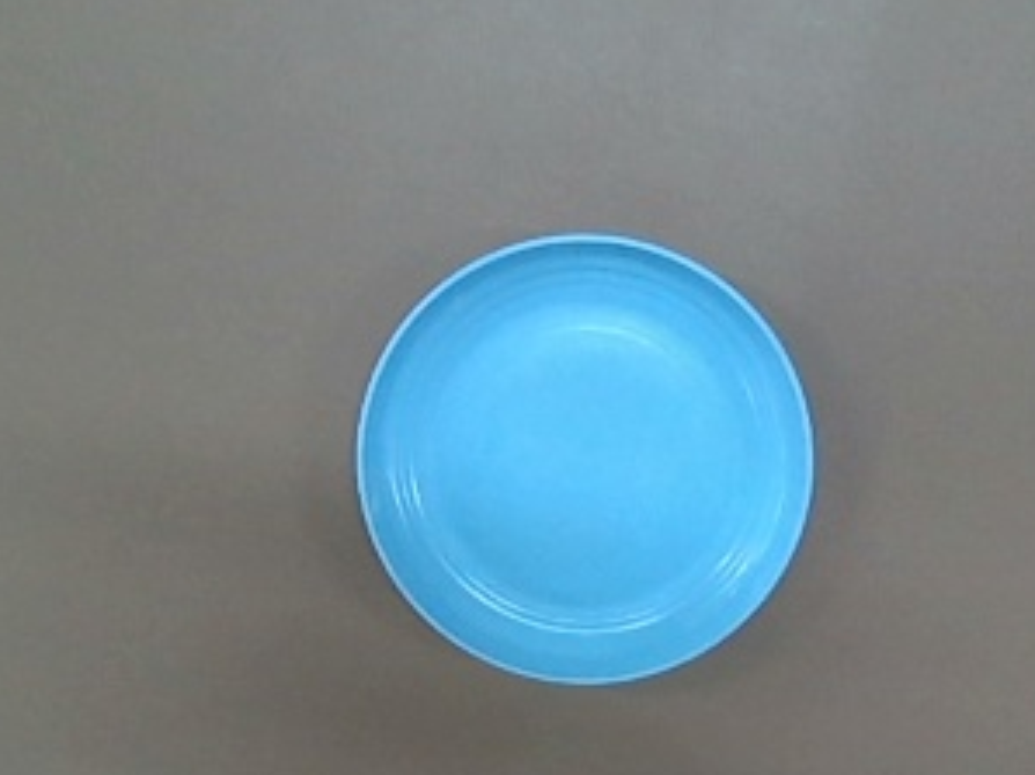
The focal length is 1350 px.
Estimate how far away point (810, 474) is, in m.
0.582
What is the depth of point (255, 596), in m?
0.623
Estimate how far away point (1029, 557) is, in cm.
62.0
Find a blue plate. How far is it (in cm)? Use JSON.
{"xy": [585, 436], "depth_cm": 59.7}
